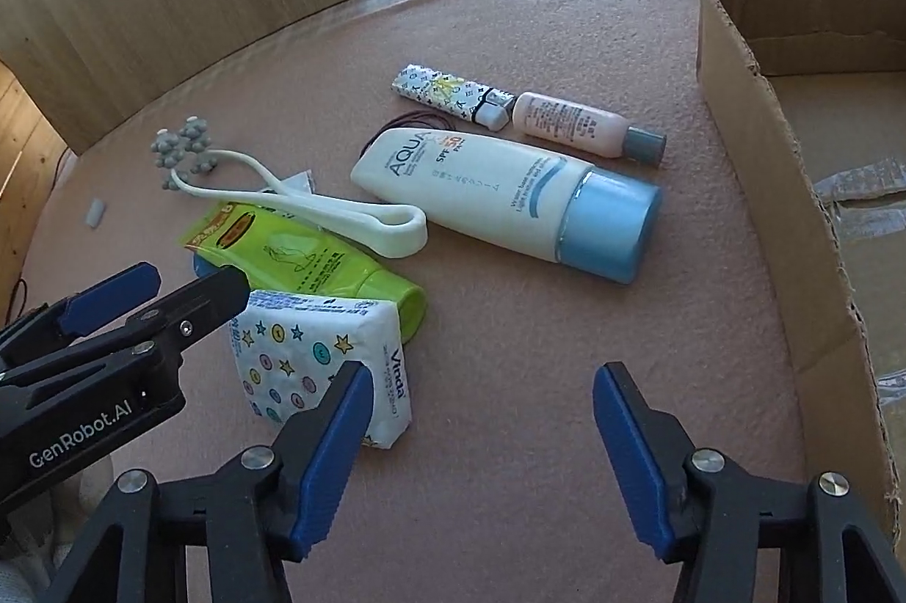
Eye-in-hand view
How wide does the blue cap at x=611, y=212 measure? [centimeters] It's about 3.1 centimeters across.
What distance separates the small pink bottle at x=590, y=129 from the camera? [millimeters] It's roughly 191 millimeters from the lens.
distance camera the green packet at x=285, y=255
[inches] It's 8.1 inches away.
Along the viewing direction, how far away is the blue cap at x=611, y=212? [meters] 0.159 meters, roughly.
